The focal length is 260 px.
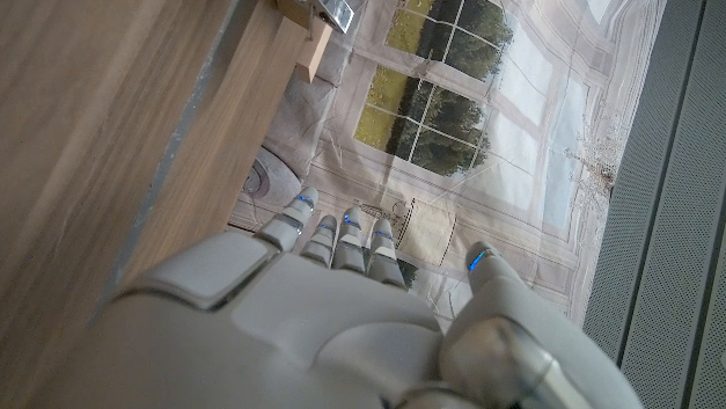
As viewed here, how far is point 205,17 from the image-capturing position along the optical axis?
0.200m

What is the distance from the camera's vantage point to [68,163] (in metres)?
0.138

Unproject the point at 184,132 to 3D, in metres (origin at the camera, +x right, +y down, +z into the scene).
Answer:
(-0.157, -0.058, 0.230)

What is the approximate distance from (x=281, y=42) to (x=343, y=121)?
175mm

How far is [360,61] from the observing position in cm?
53.6

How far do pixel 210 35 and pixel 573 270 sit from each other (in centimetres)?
78.8

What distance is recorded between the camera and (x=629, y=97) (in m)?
0.698

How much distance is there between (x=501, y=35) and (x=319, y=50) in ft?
1.619

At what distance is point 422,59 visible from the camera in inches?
20.94

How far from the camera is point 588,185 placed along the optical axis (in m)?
0.640

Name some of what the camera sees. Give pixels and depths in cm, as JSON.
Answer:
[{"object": "tabletop", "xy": [94, 122], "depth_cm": 14.3}]

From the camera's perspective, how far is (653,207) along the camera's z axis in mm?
1175

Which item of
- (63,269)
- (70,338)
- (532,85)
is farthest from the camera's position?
(532,85)

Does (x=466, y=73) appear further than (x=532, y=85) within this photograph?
No

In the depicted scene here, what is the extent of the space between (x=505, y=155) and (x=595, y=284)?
1.203 meters

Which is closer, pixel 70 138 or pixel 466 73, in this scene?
pixel 70 138

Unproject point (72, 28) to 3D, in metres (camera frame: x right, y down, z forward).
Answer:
(-0.129, -0.072, 0.118)

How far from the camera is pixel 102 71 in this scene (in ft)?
0.451
